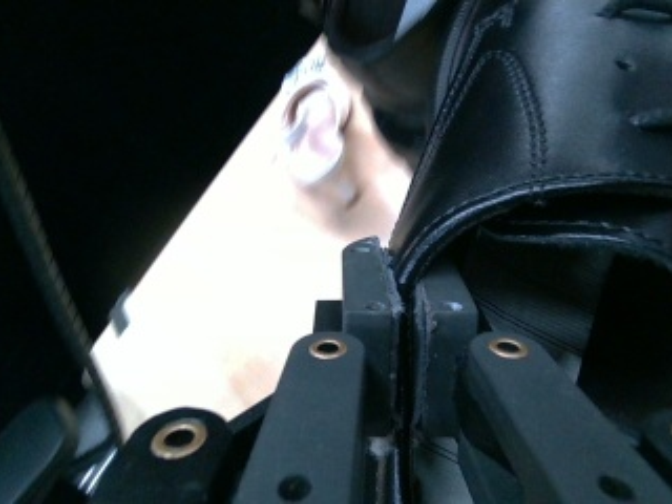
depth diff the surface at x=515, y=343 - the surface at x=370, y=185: -36.5 centimeters
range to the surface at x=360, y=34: 23.7 centimeters
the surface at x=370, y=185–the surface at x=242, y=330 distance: 18.6 centimeters
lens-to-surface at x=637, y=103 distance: 9.0 centimeters
